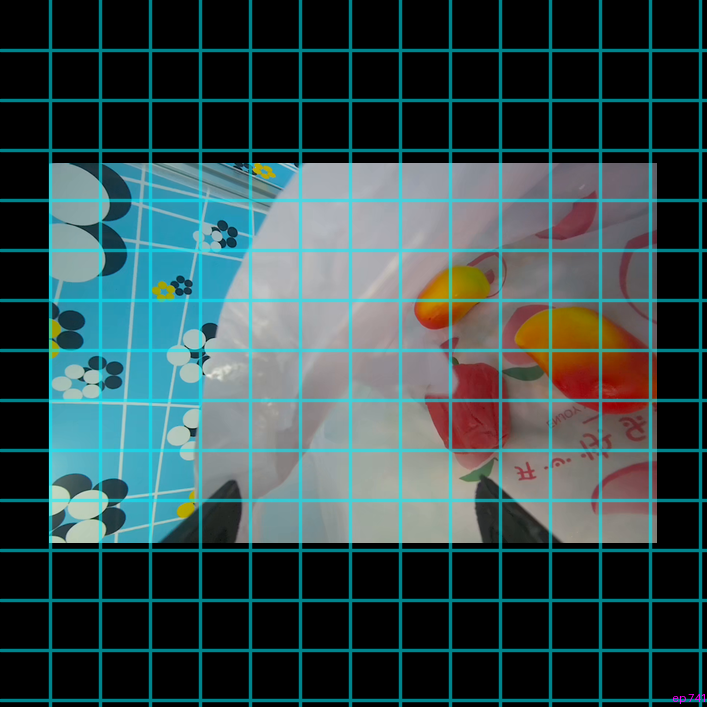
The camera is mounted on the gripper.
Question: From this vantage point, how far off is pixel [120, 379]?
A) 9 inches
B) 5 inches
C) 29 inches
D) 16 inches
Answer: D

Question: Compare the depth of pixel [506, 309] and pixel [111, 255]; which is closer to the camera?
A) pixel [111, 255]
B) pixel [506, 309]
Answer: B

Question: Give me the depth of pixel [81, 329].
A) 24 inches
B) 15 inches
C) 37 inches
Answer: B

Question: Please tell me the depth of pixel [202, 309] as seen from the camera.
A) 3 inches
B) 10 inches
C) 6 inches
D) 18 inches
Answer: D

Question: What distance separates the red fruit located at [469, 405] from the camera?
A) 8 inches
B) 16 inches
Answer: A

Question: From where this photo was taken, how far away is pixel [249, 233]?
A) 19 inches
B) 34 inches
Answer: A

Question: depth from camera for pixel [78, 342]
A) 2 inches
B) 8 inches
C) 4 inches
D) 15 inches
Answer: D

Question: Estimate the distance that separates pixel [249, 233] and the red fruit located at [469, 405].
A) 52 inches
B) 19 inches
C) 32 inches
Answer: B

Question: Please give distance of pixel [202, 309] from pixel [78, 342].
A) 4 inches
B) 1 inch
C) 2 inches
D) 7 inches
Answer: D

